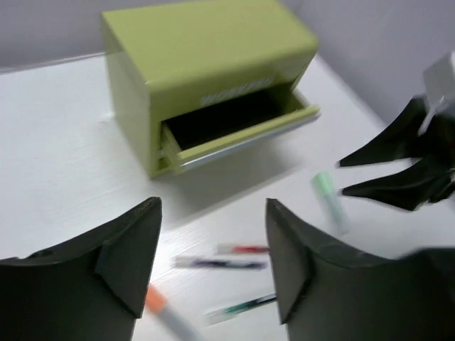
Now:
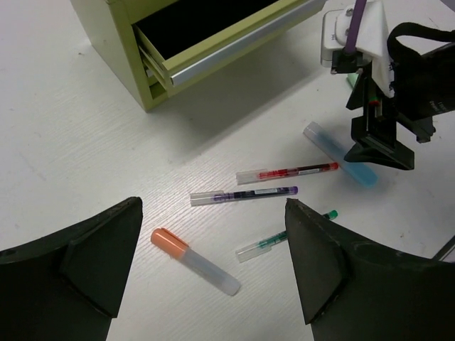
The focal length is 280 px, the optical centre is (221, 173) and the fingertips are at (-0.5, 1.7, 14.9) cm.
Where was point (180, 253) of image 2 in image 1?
[159, 308]
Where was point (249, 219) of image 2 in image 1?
[221, 286]
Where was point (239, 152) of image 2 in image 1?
[221, 226]
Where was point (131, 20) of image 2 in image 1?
[161, 118]
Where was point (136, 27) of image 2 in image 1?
[164, 123]
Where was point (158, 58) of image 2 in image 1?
[175, 147]
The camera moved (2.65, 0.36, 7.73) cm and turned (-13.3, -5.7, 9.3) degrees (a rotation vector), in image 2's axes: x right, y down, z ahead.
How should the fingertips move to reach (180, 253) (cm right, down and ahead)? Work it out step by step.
Match in image 1: (159, 308)
Lens distortion: small
Without the rotation = (159, 308) rotated by (13.3, 5.7, -9.3) degrees = (207, 239)
Shift in x = 207 - 180 = 27 px
Pixels from centre = 207 - 221 = -14 px
Depth = (focal length * move right - pixels from centre * move ahead) / shift = (280 * 2.65 - (-14) * 7.73) / 27 = (742 - (-108.22)) / 27 = 850.22 / 27 = 31.5 cm
Right of the camera = (x - centre x) * depth / focal length = (180 - 221) * 31.5 / 280 = -4.6 cm
Down from the camera = (y - centre y) * depth / focal length = (253 - 173) * 31.5 / 280 = 9.0 cm
From the fingertips = (right, down, depth) - fingertips = (-4.6, 9.0, 31.5) - (-0.5, 1.7, 14.9) = (-4.1, 7.3, 16.6) cm
Between the fingers? no
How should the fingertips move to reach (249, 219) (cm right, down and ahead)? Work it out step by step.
Match in image 1: (221, 286)
Lens distortion: small, but the point shifts too little to triangulate reliably
Estimated depth: about 35.7 cm
Right of the camera = (x - centre x) * depth / focal length = (249 - 221) * 35.7 / 280 = 3.6 cm
Down from the camera = (y - centre y) * depth / focal length = (219 - 173) * 35.7 / 280 = 5.9 cm
From the fingertips = (right, down, depth) - fingertips = (3.6, 5.9, 35.7) - (-0.5, 1.7, 14.9) = (4.1, 4.2, 20.8) cm
Between the fingers? no
